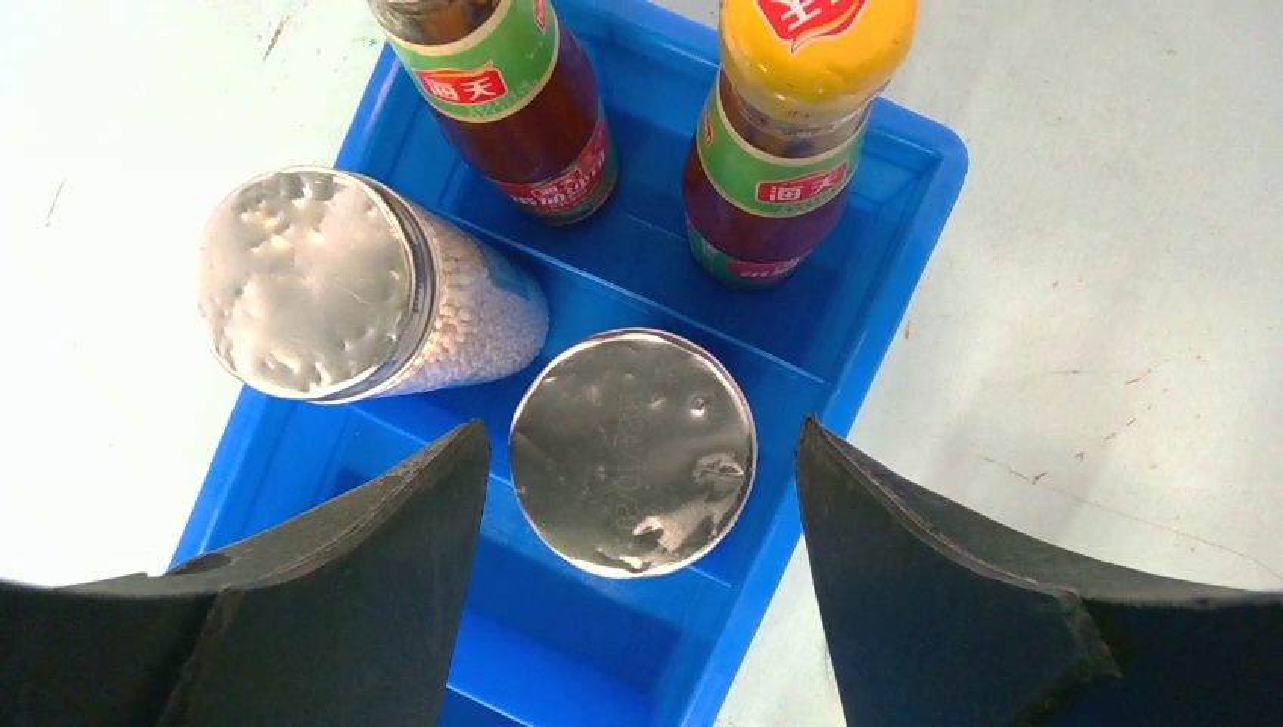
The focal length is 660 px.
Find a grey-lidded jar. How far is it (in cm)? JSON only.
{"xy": [362, 306], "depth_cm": 15.3}
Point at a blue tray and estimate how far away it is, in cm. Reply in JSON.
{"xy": [586, 650], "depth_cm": 30.4}
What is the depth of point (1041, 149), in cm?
29.0
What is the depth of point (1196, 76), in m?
0.284
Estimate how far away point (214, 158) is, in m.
0.319
